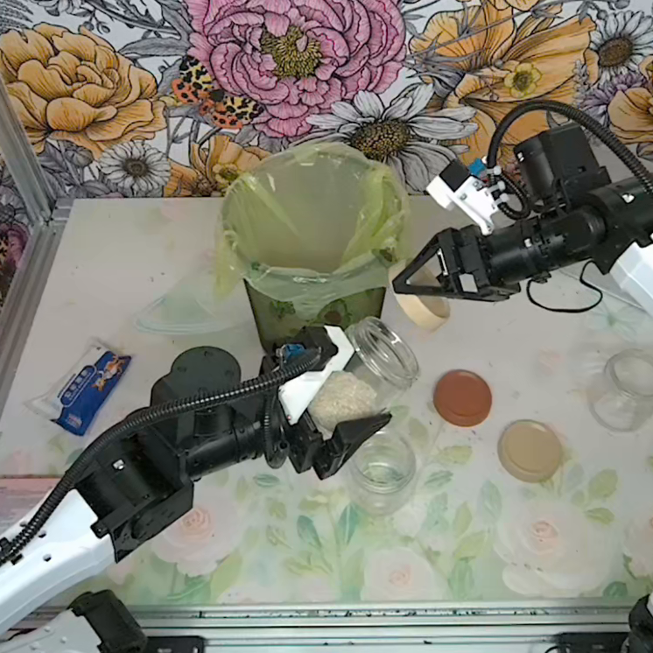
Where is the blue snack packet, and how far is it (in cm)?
(78, 394), 95.1 cm
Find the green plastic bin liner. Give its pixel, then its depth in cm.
(317, 228), 93.8 cm
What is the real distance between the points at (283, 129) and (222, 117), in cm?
10.5
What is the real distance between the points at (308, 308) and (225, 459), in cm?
26.0
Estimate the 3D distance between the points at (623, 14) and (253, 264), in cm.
68.3
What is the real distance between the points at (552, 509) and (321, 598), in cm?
32.4
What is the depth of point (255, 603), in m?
0.809
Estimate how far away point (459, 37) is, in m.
1.019
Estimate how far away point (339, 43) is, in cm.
103.2
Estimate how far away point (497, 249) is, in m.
0.654
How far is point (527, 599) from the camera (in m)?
0.810
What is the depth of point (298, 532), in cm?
85.8
